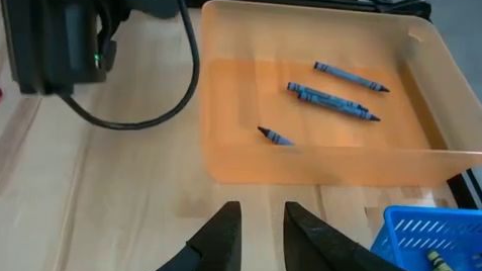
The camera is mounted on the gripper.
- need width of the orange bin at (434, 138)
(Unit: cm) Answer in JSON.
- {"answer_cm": 27}
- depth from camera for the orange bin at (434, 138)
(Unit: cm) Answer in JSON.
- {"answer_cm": 34}
